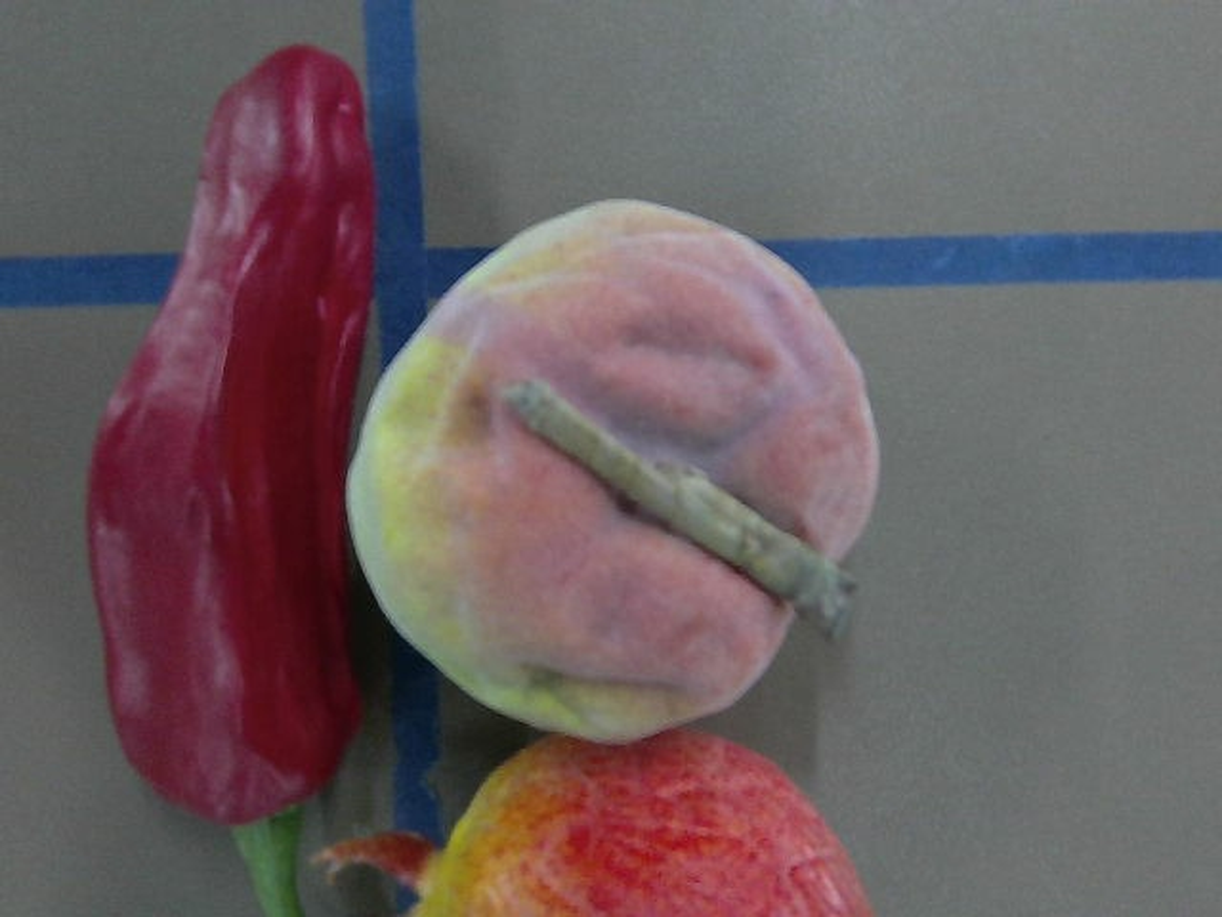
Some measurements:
the red chili pepper near (218, 539) depth: 14.3 cm
physical length of the red chili pepper near (218, 539): 12.8 cm
